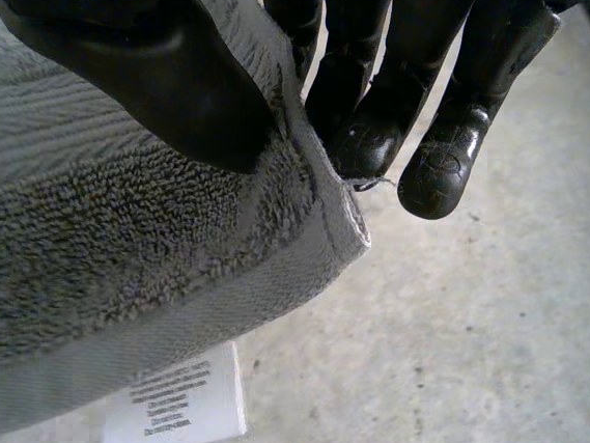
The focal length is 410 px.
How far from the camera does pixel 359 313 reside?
0.637 metres

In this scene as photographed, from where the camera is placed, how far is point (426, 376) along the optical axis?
639mm

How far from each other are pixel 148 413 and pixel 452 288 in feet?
1.678

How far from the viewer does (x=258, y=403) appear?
0.547 meters

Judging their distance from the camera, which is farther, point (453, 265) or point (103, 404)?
point (453, 265)

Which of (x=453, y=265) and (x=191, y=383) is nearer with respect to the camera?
(x=191, y=383)

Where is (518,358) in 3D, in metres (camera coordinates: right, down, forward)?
(0.390, 0.239, 0.700)

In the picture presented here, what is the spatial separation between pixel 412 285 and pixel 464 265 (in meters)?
0.121

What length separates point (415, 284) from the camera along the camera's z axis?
68.5cm

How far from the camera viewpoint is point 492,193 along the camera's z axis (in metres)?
0.802

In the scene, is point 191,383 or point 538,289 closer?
point 191,383

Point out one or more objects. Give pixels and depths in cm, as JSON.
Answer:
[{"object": "white care label", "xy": [175, 404], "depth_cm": 51.4}]

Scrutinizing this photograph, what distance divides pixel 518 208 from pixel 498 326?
0.253m

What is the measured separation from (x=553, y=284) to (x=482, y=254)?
6.52 inches

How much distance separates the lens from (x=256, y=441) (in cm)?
53.3

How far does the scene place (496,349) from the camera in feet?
2.274

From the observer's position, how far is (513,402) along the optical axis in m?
0.672

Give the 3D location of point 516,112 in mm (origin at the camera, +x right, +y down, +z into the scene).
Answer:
(494, -243, 896)
